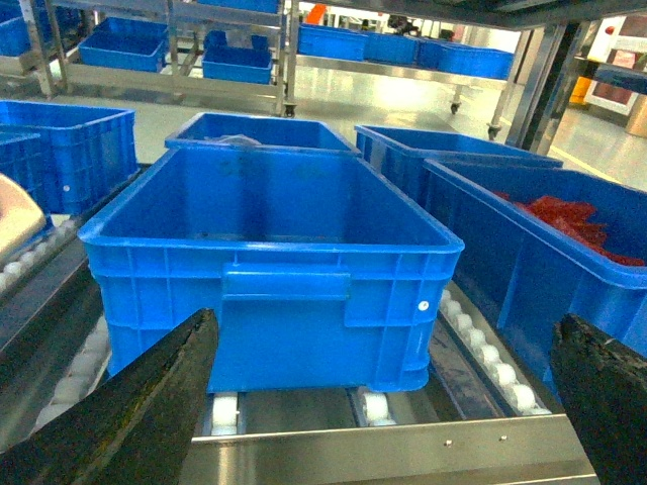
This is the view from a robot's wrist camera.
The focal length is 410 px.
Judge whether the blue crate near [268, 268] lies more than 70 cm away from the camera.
No
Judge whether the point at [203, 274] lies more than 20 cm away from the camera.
Yes
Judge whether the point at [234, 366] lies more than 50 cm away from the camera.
No
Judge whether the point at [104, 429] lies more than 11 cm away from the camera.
No
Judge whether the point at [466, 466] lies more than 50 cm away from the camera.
No
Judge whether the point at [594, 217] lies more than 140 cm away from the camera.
No
